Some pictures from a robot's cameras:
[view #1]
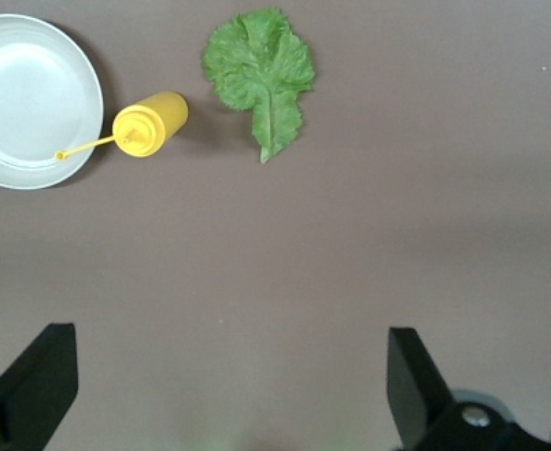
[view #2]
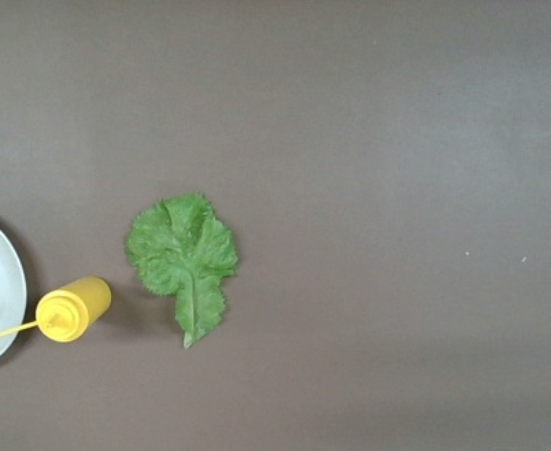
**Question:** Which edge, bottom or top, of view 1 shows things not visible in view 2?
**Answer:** bottom

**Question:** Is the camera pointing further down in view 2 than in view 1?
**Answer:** no

